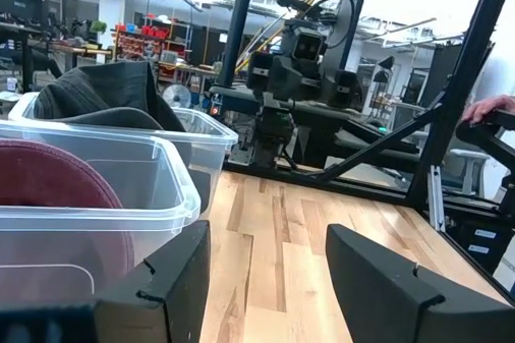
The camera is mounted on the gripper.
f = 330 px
[request] Tell me whether the jaws would still fall short of the maroon hat @ (5, 186) once pushed 58 millimetres along their axis.
a. Yes
b. No
[reply] a
[request] Can you confirm the maroon hat @ (5, 186) lies to the right of the end effector?
a. No
b. Yes
[reply] a
